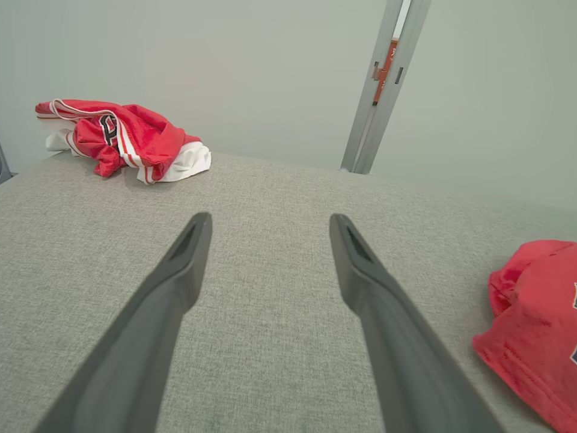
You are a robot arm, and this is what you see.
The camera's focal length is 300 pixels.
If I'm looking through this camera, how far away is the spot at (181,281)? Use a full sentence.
The spot at (181,281) has a depth from the camera of 7.8 centimeters.
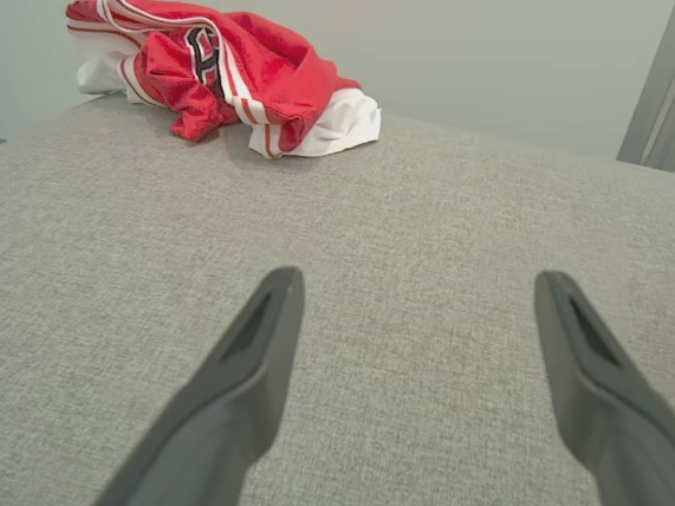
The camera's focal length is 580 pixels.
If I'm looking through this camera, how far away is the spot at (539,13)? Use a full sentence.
The spot at (539,13) has a depth from the camera of 66.9 centimeters.
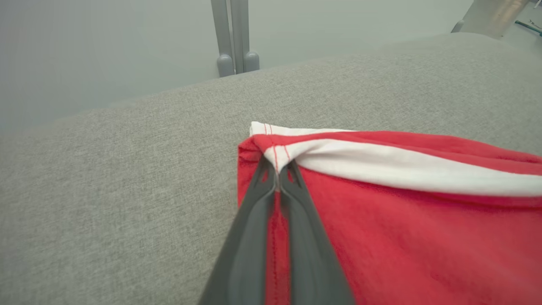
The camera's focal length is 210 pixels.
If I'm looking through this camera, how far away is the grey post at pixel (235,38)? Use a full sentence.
The grey post at pixel (235,38) has a depth from the camera of 49.4 centimeters.
